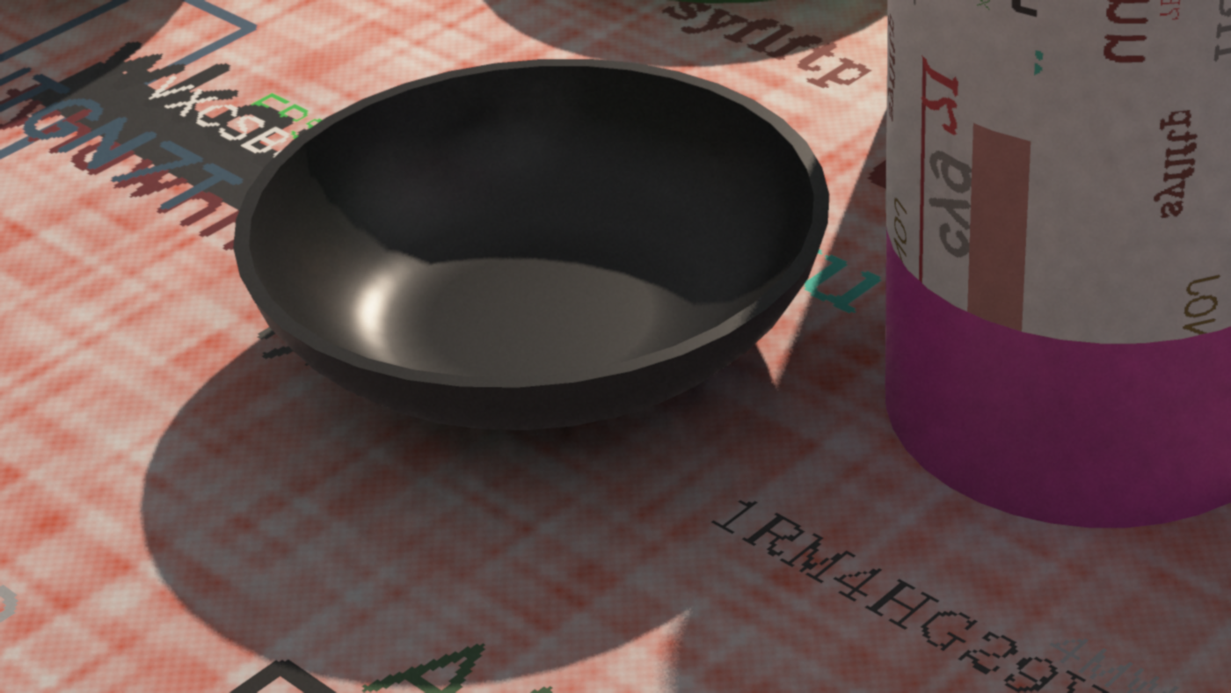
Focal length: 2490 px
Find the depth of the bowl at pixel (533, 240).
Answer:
approx. 51.0 cm
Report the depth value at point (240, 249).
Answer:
approx. 46.8 cm
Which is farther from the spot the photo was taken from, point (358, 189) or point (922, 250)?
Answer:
point (358, 189)
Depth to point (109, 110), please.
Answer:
approx. 57.1 cm
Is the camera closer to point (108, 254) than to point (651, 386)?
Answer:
no
